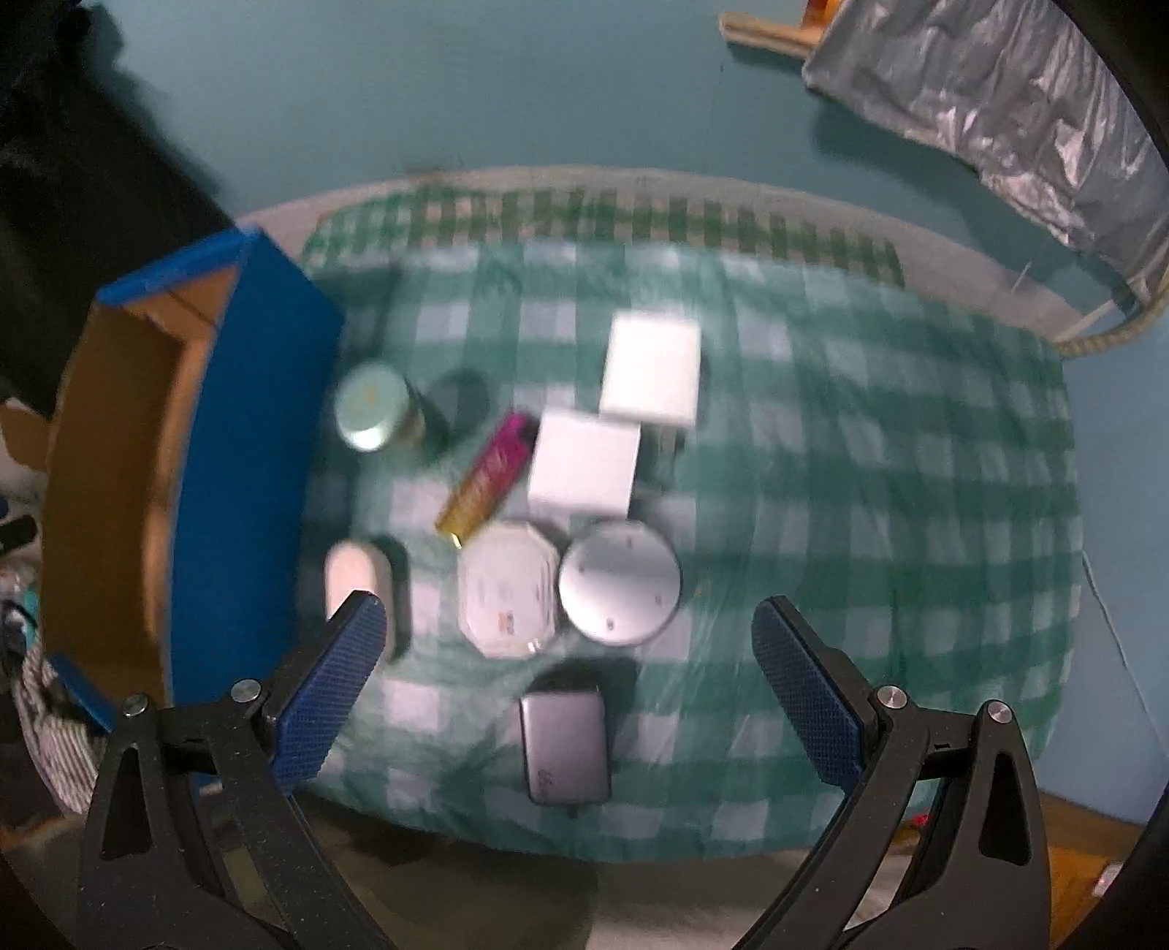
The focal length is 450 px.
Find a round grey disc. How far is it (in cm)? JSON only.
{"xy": [619, 575], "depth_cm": 20.2}
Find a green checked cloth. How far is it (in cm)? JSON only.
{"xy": [878, 466], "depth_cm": 22.6}
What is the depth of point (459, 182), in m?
0.671
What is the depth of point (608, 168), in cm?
62.0
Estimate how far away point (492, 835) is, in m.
0.200
